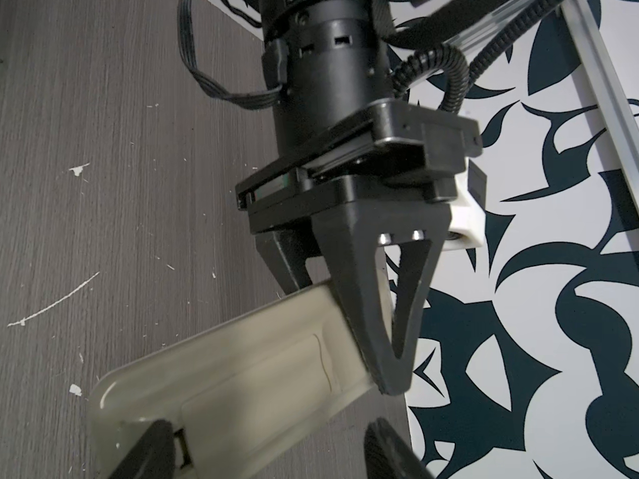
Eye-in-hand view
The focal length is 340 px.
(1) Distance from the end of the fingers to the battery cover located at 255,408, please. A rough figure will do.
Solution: 2 cm
